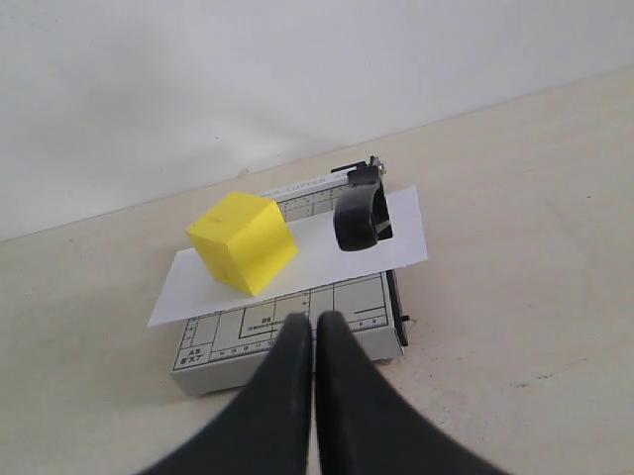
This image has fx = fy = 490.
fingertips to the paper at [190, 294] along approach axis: 0.29m.
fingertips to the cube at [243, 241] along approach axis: 0.26m.
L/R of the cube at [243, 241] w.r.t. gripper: Left.
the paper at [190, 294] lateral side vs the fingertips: Left.
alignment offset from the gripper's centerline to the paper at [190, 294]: Left: 0.11m; down: 0.15m.
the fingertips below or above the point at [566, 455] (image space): Above.
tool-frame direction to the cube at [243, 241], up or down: Down.
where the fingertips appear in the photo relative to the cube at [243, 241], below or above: Below.
